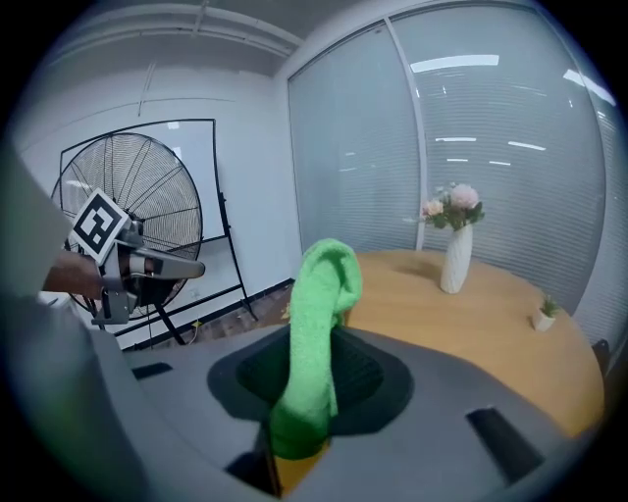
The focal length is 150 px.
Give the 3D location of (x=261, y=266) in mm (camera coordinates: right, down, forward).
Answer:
(-576, 163, 1528)

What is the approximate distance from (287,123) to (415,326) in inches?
70.08

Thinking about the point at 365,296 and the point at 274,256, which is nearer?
the point at 365,296

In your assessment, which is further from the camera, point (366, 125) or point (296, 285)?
point (366, 125)

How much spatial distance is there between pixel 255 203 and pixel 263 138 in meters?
0.665

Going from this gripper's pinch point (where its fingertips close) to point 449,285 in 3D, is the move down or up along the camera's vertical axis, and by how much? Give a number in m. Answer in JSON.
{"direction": "down", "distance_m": 0.045}

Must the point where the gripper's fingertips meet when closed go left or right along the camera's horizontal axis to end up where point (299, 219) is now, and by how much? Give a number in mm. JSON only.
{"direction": "left", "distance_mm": 146}

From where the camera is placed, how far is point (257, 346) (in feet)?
0.226

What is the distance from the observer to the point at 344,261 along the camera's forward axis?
109 millimetres

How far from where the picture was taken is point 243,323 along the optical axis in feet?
3.954

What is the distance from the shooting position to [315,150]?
3.505 feet

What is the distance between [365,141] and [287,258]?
1384 mm

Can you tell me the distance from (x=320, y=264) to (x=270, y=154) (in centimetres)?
161.4

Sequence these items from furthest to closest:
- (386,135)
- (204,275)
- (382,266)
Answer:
(204,275) > (386,135) > (382,266)

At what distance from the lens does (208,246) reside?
112.1 centimetres

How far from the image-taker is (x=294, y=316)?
0.302 feet

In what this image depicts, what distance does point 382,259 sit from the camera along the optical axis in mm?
607

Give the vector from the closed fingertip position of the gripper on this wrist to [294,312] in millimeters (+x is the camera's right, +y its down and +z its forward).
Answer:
(-6, -13, -14)

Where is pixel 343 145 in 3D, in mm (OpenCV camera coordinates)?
(198, -730, 887)

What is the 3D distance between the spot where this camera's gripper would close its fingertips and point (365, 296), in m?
0.313

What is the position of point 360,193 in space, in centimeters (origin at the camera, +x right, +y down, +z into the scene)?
(29.7, -37.8, 91.3)

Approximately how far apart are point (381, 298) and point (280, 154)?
1.581m

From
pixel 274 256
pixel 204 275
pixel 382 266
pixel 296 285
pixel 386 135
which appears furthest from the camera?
pixel 274 256

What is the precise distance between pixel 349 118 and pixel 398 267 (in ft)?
3.273

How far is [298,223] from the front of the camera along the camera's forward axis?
1456 mm

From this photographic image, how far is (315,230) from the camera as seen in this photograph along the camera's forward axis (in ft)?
4.309
